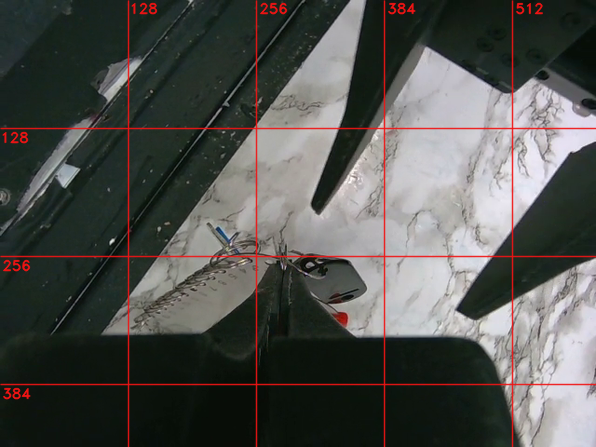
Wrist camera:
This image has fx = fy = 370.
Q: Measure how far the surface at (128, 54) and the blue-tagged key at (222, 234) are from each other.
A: 0.15 m
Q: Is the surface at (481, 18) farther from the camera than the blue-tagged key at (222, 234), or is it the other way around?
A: The blue-tagged key at (222, 234)
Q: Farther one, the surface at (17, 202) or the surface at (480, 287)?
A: The surface at (17, 202)
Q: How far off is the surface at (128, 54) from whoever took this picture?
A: 0.26 m
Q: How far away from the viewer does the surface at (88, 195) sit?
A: 0.25 m
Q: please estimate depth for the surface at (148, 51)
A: 0.26 m
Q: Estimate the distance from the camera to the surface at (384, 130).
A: 0.30 m
